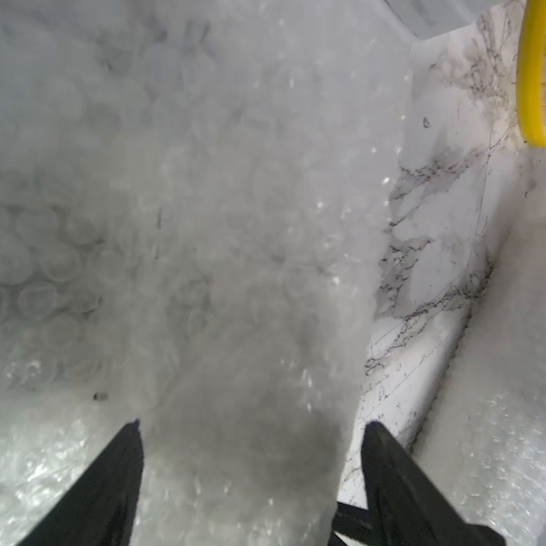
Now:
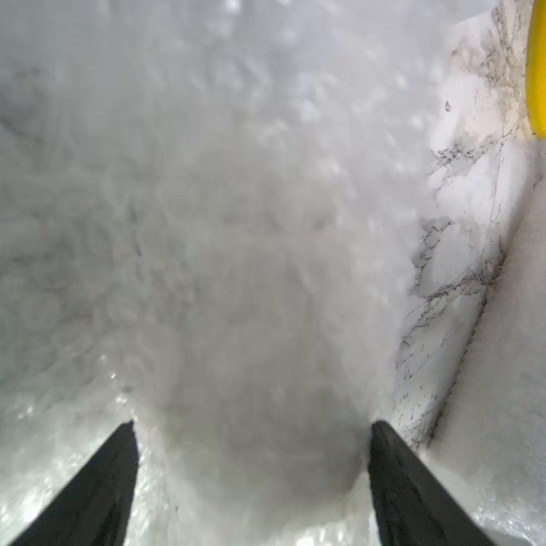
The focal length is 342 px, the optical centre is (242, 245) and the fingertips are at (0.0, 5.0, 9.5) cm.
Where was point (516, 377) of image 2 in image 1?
[495, 398]
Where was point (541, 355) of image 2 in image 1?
[521, 376]
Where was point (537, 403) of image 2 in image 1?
[515, 426]
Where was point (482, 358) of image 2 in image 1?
[463, 375]
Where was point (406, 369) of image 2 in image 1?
[381, 390]
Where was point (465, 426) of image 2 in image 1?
[443, 445]
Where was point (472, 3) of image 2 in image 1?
[449, 18]
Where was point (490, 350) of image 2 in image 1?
[471, 367]
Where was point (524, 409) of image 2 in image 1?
[502, 431]
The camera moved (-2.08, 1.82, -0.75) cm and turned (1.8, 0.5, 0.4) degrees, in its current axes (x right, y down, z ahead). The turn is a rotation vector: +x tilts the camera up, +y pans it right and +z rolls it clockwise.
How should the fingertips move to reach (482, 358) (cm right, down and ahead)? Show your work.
Match in image 1: (463, 375)
Lens distortion: small
Corrected for the turn = (463, 375) rotated by (-1.8, -0.5, -0.4) degrees = (462, 385)
Disparity in y = 385 − 358 = 27 px
Pixels from centre = 385 − 245 = 140 px
Depth = (focal length × move down − pixels from centre × move ahead) ÷ disparity = (342 × 1.82 − 140 × (-0.75)) ÷ 27 = (622.44 − (-105)) ÷ 27 = 727.44 ÷ 27 = 26.9 cm
Right of the camera ≈ 18.9 cm
Down from the camera ≈ 8.3 cm
Offset = (right, down, depth) − fingertips = (18.9, 8.3, 26.9) − (0.0, 5.0, 9.5) = (18.9, 3.3, 17.4) cm
Would the fingertips close on that exact spot? no
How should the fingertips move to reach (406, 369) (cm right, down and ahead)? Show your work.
Match in image 1: (381, 390)
Lens distortion: small
Corrected for the turn = (381, 390) rotated by (-1.8, -0.5, -0.4) degrees = (380, 401)
Disparity in y = 401 − 369 = 32 px
Pixels from centre = 401 − 245 = 156 px
Depth = (focal length × move down − pixels from centre × move ahead) ÷ disparity = (342 × 1.82 − 156 × (-0.75)) ÷ 32 = (622.44 − (-117)) ÷ 32 = 739.44 ÷ 32 = 23.1 cm
Right of the camera ≈ 11.1 cm
Down from the camera ≈ 7.9 cm
Offset = (right, down, depth) − fingertips = (11.1, 7.9, 23.1) − (0.0, 5.0, 9.5) = (11.1, 2.9, 13.6) cm
Would the fingertips close on that exact spot? no
